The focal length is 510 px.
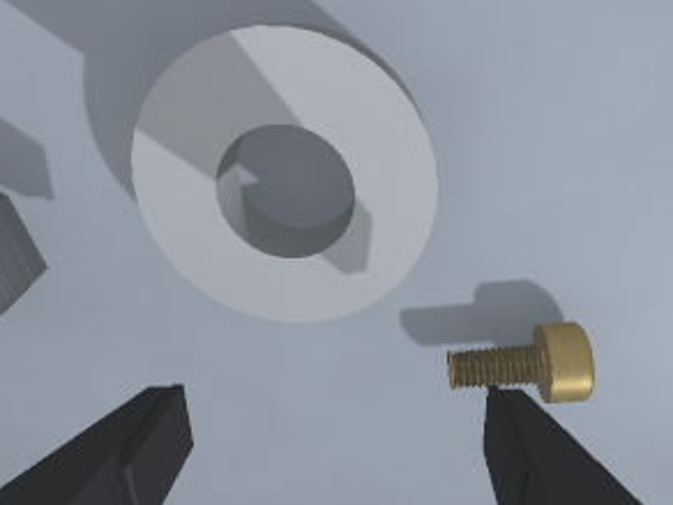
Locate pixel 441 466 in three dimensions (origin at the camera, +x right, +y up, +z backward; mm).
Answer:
(38, -78, -179)

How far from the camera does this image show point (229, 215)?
0.127 m

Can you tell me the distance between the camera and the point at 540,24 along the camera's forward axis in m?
0.117

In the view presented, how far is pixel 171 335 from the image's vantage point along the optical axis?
16.4 cm

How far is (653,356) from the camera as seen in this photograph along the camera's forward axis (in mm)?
151

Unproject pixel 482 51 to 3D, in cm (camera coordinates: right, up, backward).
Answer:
(3.4, 4.6, -12.0)

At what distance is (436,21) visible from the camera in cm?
11.9

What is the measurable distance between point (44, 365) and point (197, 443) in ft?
0.183

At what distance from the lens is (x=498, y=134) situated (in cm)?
12.8

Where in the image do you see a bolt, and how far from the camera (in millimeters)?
[535,363], 138 millimeters

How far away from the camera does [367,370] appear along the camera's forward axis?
0.163m

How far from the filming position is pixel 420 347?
0.516ft

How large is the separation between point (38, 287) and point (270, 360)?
0.236ft
